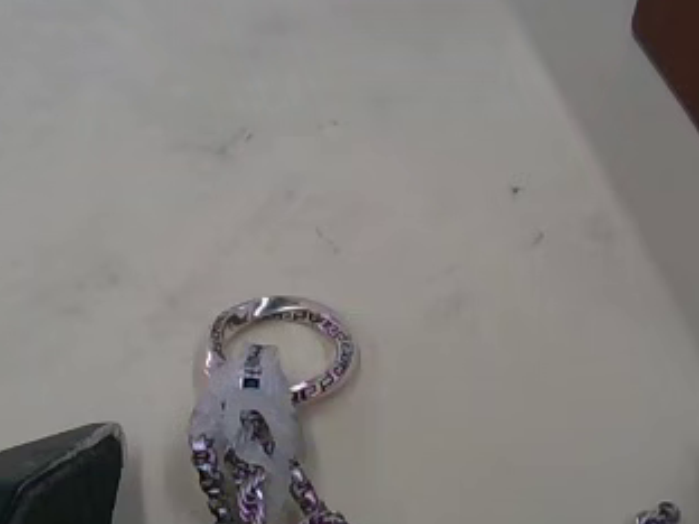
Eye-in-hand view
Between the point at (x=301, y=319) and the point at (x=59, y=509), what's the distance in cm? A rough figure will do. 5 centimetres.
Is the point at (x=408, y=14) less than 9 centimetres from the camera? No.
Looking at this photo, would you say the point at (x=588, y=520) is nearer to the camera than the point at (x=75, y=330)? Yes.
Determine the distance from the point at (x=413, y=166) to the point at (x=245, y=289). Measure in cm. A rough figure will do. 4 centimetres.
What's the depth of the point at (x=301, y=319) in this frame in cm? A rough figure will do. 12 centimetres.
